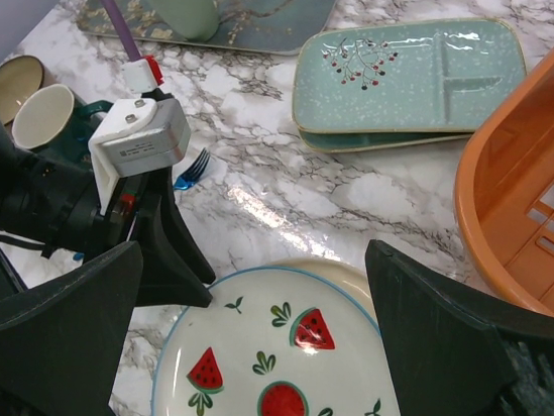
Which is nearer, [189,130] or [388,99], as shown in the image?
[189,130]

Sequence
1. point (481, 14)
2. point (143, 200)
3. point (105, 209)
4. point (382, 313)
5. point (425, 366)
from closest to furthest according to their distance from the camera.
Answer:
point (425, 366) → point (382, 313) → point (105, 209) → point (143, 200) → point (481, 14)

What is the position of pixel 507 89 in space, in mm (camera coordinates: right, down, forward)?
(215, -111, 369)

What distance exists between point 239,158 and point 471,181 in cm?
29.9

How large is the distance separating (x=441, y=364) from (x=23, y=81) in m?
0.694

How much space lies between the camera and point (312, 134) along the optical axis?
40.8 centimetres

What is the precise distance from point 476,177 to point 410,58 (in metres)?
0.244

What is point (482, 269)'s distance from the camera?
19.2 cm

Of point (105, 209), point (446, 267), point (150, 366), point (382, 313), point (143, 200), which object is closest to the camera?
point (382, 313)

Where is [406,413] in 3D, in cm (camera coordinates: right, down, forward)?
(3.5, 5.6, 11.0)

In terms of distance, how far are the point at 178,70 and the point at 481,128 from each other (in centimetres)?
44.6

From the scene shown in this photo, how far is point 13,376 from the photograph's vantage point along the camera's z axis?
0.075 m

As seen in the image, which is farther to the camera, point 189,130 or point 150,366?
point 150,366

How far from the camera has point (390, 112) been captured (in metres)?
0.398

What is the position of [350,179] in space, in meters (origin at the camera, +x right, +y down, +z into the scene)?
(0.076, -0.030, 0.413)

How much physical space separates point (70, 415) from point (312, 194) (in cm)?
34.2

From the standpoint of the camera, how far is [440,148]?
1.298 feet

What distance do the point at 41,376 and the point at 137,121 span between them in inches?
6.00

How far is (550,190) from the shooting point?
33.6 cm

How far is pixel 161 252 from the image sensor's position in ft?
0.906

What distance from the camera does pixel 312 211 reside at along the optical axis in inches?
16.24

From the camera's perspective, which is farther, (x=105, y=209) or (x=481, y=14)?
(x=481, y=14)

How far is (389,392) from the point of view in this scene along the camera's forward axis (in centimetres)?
27.8
